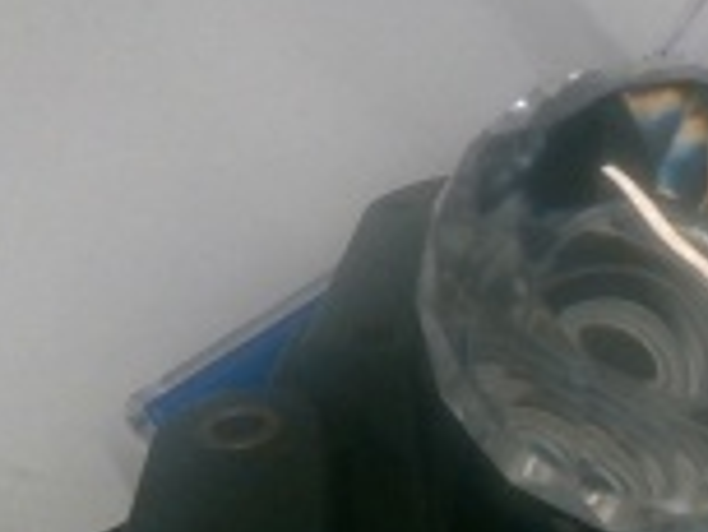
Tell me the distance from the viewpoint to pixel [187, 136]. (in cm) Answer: Depth: 15.9 centimetres.
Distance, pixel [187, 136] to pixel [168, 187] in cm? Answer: About 0.9 centimetres apart.
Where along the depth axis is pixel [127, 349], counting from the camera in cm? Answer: Around 14.8 centimetres.
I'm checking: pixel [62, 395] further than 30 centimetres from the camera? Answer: No
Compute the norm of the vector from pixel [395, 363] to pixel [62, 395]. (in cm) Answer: approx 7.9 centimetres
